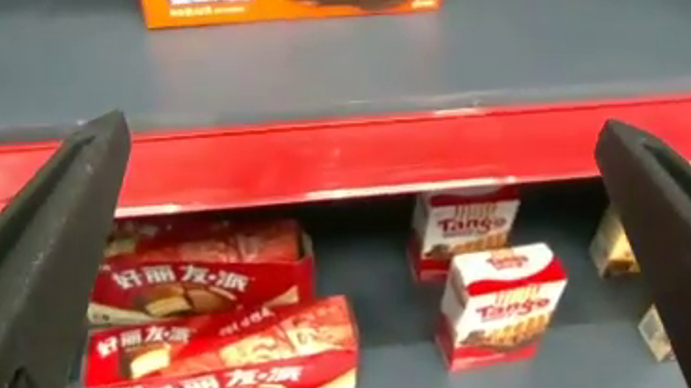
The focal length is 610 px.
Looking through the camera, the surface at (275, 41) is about 34.6 centimeters away.
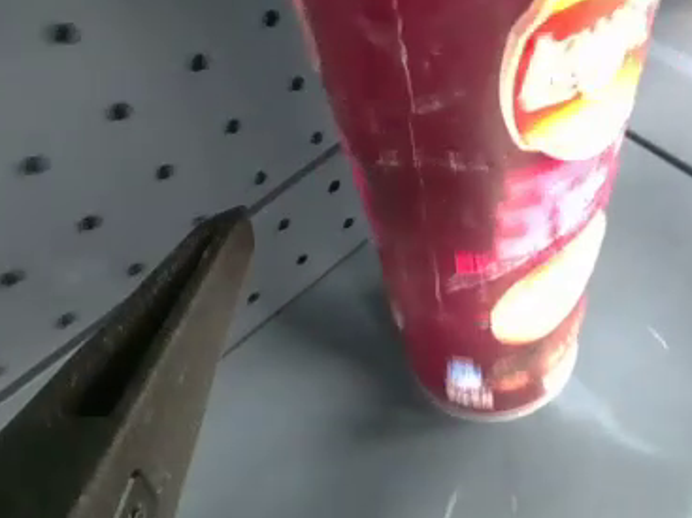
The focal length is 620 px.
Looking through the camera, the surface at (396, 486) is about 21.9 centimeters away.
